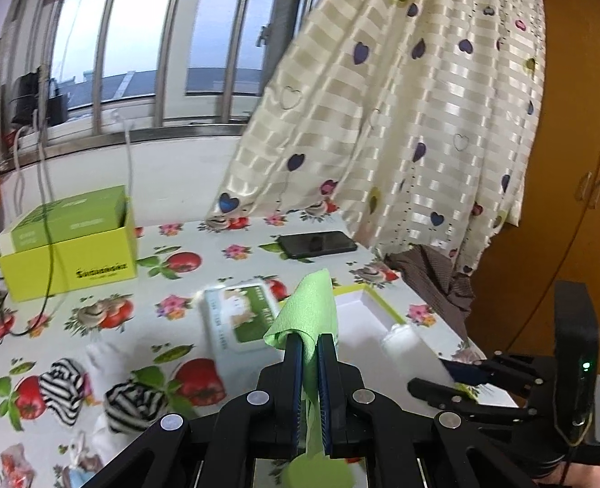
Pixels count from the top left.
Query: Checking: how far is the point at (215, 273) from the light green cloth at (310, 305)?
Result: 14.0 in
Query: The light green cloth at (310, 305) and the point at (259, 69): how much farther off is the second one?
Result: 18.8 in
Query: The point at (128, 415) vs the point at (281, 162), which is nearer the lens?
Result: the point at (128, 415)
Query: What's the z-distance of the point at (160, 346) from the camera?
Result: 12.0 in
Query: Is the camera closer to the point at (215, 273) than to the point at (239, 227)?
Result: yep
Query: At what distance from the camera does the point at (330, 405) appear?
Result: 2.7 in
